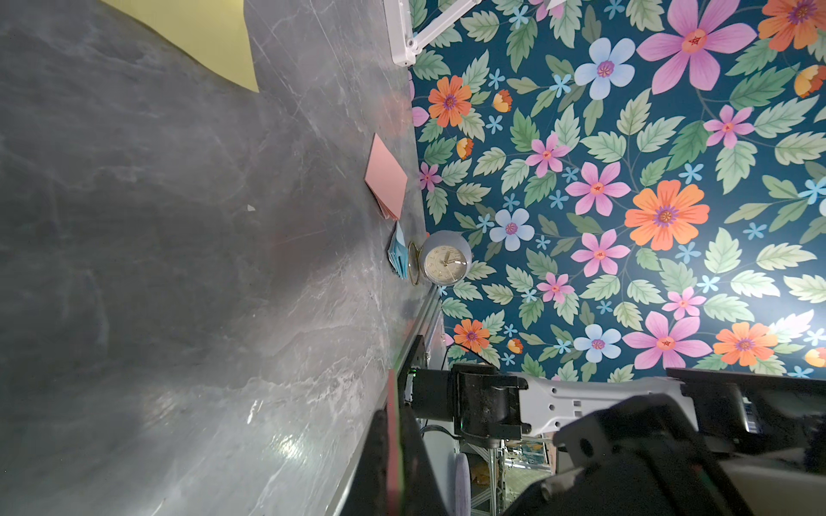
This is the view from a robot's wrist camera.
Q1. What would you say the width of the small round clock located at x=443, y=256 is?
a: 4.3 centimetres
b: 8.6 centimetres
A1. b

Q2. From the camera, how far is the small round clock located at x=443, y=256?
a: 27.7 centimetres
b: 47.6 centimetres
A2. b

